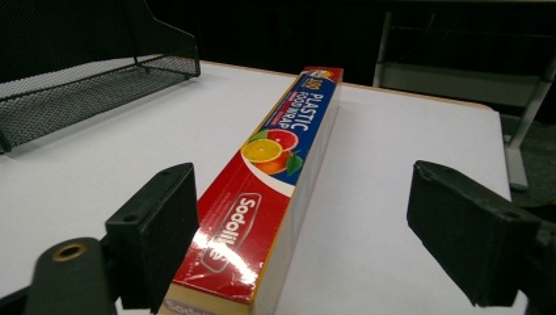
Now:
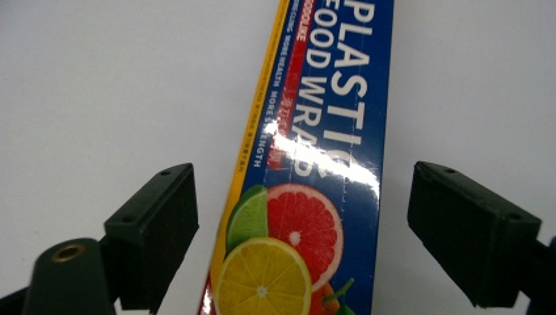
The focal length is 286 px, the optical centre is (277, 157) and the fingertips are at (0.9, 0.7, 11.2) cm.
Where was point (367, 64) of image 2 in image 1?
[317, 107]
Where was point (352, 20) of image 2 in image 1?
[312, 97]
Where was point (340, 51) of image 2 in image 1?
[306, 104]
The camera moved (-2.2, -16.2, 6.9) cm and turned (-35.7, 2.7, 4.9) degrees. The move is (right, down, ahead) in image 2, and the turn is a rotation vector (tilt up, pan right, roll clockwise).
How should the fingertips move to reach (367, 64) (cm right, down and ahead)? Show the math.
Match in image 1: (317, 107)
Lens distortion: small
Without the rotation = (317, 107) rotated by (35.7, -2.7, -4.9) degrees = (300, -139)
Parallax in y = -139 - 64 = -203 px
Pixels from centre = -139 - 157 = -296 px
Depth = (focal length · move down - pixels from centre · move ahead) / parallax = (286 · (-16.2) - (-296) · 6.9) / (-203) = (-4633.2 - (-2042.4)) / (-203) = -2590.8 / (-203) = 12.8 cm
Right of the camera = (x - centre x) · depth / focal length = (367 - 277) · 12.8 / 286 = 4.0 cm
Down from the camera = (y - centre y) · depth / focal length = (64 - 157) · 12.8 / 286 = -4.2 cm
From the fingertips = (right, down, depth) - fingertips = (4.0, -4.2, 12.8) - (0.9, 0.7, 11.2) = (3.1, -4.9, 1.6) cm
Would the fingertips close on that exact spot? no
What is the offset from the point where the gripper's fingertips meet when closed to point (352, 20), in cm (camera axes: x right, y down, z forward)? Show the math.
Match in image 1: (312, 97)
Lens distortion: small
Without the rotation = (312, 97) rotated by (35.7, -2.7, -4.9) degrees = (293, -158)
Parallax in y = -158 - 20 = -178 px
Pixels from centre = -158 - 157 = -315 px
Depth = (focal length · move down - pixels from centre · move ahead) / parallax = (286 · (-16.2) - (-315) · 6.9) / (-178) = (-4633.2 - (-2173.5)) / (-178) = -2459.7 / (-178) = 13.8 cm
Right of the camera = (x - centre x) · depth / focal length = (352 - 277) · 13.8 / 286 = 3.6 cm
Down from the camera = (y - centre y) · depth / focal length = (20 - 157) · 13.8 / 286 = -6.6 cm
From the fingertips = (right, down, depth) - fingertips = (3.6, -6.6, 13.8) - (0.9, 0.7, 11.2) = (2.7, -7.3, 2.6) cm
Would the fingertips close on that exact spot? no
